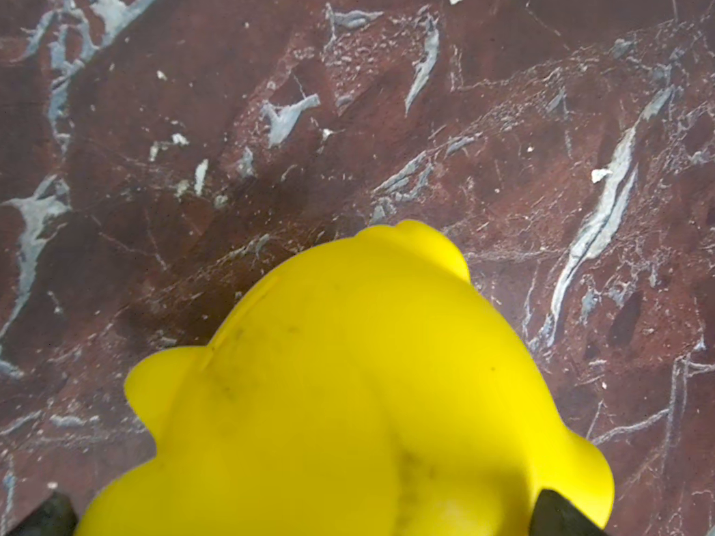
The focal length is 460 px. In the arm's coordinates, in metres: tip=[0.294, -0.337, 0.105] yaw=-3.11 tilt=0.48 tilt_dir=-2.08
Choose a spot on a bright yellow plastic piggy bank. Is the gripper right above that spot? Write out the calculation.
Bright yellow plastic piggy bank: pixel (365, 438)
Going straight down, the gripper lands at: (301, 510)
Offset right in the image ≈ 0.012 m
Offset up in the image ≈ 0.017 m
Image right, in the arm's axes = (cos(yaw), sin(yaw)) = (cos(-3.11), sin(-3.11)) = (-1.000, -0.032)
Image up, in the arm's axes = (-sin(yaw), cos(yaw)) = (0.032, -1.000)
Move = offset right * image right + offset up * image up = 0.012 * (-1.000, -0.032) + 0.017 * (0.032, -1.000) = (-0.011, -0.017) m
New position = tip + move = (0.294, -0.337) + (-0.011, -0.017) = (0.283, -0.354) m
Length of the move = sqrt((-0.011)^2 + (-0.017)^2) = 0.02025 m
Lined up (within 0.02 m)? 0.02025 >= 0.02, so no
